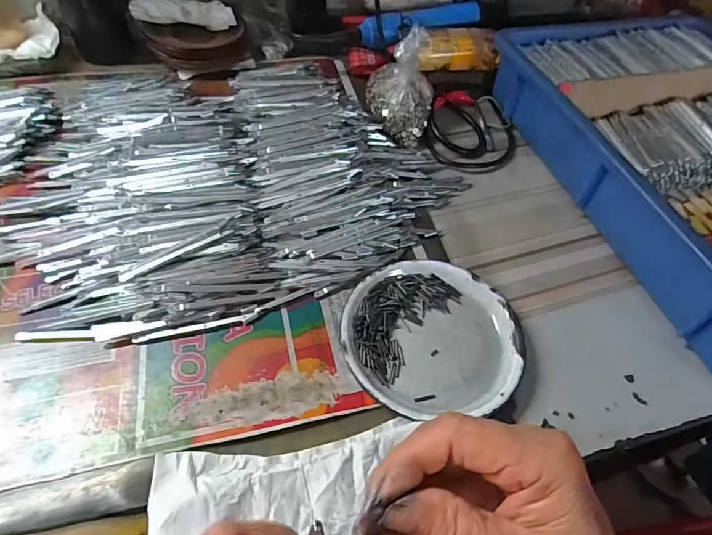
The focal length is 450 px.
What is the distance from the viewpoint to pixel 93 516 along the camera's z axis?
10.27 inches

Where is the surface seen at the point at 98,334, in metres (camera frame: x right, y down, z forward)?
(-0.189, 0.049, 0.328)

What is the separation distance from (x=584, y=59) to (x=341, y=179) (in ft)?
1.066

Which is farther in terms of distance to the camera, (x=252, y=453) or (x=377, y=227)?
(x=377, y=227)

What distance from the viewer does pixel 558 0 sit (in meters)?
0.635

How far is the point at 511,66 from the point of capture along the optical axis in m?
0.493

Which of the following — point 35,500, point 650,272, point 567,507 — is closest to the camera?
point 567,507

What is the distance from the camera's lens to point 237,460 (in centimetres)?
28.5

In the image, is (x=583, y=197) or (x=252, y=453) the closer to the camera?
(x=252, y=453)

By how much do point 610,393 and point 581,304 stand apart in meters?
0.078

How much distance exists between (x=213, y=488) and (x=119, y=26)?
21.33 inches

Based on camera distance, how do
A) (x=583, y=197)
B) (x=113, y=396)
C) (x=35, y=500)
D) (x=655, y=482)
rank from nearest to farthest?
(x=35, y=500) < (x=113, y=396) < (x=583, y=197) < (x=655, y=482)

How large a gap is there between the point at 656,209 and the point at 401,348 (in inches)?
8.95

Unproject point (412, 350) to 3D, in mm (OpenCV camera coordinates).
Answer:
(43, 63, 339)

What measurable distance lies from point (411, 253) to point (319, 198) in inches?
3.71

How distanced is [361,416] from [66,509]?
0.182 m

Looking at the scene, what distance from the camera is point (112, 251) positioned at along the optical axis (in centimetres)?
35.9

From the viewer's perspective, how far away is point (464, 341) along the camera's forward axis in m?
0.348

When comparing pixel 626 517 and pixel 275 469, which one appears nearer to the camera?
pixel 275 469

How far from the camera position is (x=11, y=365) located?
315mm

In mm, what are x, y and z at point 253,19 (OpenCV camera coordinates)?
(-131, -316, 570)

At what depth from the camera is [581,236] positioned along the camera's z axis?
1.427 ft

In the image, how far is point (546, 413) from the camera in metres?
0.321
